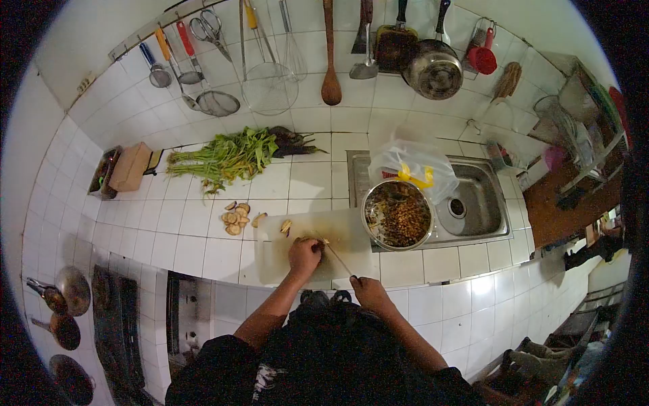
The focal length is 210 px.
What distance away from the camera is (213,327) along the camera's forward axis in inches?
49.56

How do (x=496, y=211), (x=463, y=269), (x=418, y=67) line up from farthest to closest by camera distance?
(x=496, y=211) > (x=463, y=269) > (x=418, y=67)

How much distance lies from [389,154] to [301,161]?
1.116ft

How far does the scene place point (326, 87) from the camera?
61.0cm

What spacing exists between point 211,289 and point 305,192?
119.1 cm

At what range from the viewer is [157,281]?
2.628 feet

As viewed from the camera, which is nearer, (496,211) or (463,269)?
(463,269)

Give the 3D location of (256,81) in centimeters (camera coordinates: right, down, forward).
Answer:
(-20.6, -39.1, 58.3)

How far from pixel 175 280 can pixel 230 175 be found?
2.837ft

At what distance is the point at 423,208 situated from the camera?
0.660 metres

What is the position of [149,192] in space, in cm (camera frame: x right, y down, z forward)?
(-84.5, -3.8, 78.9)

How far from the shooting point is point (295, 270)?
1.756 ft

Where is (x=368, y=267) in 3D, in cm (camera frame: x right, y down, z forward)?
(15.4, 20.7, 60.7)

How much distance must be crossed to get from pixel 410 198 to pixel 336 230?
28.1 centimetres

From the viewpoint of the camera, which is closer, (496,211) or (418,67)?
(418,67)

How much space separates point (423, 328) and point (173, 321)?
5.807 ft

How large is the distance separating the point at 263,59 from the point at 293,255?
597mm

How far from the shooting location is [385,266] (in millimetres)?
1389

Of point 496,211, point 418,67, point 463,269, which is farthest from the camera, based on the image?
point 496,211

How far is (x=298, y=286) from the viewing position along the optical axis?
504 millimetres

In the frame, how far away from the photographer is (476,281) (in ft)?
3.979

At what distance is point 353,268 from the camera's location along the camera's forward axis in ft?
1.971
